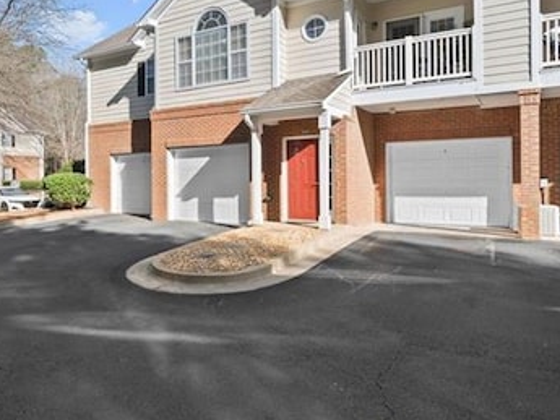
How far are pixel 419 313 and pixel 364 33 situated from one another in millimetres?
8908

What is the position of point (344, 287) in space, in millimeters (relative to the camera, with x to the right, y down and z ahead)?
(852, 1052, 6805)

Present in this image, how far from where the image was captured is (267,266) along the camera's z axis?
24.2 feet

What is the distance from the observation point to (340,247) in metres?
9.53

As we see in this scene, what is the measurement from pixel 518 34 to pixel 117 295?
946 cm

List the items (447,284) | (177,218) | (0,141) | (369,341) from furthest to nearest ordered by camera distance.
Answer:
(0,141) > (177,218) > (447,284) > (369,341)

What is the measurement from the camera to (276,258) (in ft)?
25.4

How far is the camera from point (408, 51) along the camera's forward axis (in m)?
11.2

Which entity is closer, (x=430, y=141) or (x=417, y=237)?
(x=417, y=237)

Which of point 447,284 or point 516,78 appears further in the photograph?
point 516,78

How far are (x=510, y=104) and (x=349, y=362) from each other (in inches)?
368

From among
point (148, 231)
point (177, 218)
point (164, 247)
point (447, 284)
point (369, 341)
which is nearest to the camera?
point (369, 341)

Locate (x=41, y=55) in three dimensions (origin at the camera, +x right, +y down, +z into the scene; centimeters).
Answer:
(-1070, -691, 2001)

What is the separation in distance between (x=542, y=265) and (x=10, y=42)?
57.5 ft

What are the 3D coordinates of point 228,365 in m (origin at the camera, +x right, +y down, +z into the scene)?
(-0.48, 1.37, 4.29)

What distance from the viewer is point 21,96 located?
24432 mm

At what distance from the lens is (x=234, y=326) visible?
5.26m

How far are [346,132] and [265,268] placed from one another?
17.2 feet

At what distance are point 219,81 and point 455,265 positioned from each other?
7.72m

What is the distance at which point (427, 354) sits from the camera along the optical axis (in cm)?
466

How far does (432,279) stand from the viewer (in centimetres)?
727

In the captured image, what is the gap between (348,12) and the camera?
37.8ft
